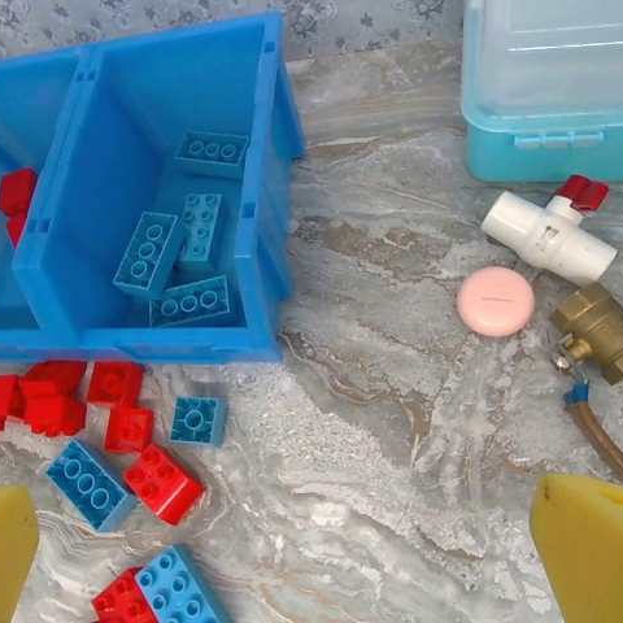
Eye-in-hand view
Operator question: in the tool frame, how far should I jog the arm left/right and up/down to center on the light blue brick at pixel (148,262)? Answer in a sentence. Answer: The in-plane displacement from the gripper axis to the light blue brick at pixel (148,262) amounts to 9.8 cm to the left and 5.8 cm down.
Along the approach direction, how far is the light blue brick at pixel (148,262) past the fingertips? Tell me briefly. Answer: 29.3 cm more.
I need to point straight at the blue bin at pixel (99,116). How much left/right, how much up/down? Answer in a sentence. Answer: Slide 13.8 cm to the left and 4.3 cm up.
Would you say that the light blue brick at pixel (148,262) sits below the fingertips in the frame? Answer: No.
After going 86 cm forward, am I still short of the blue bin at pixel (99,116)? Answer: No.
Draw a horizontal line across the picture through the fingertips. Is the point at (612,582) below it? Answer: Yes.
